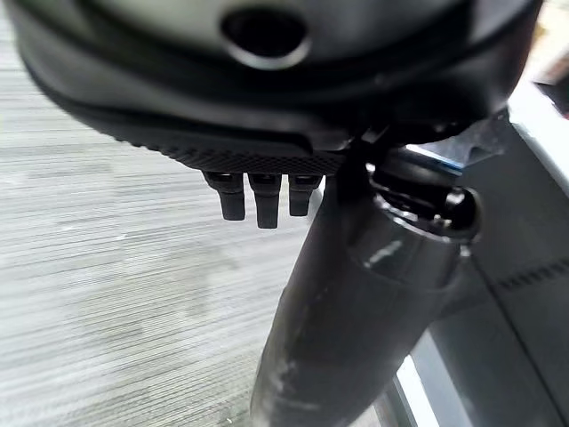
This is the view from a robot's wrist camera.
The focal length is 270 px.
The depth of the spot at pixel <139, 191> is 66 cm.
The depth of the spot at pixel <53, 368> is 48 cm.
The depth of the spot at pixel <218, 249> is 66 cm.
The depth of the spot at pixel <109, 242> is 60 cm.
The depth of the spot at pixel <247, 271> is 66 cm.
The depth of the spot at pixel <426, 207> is 7 cm.
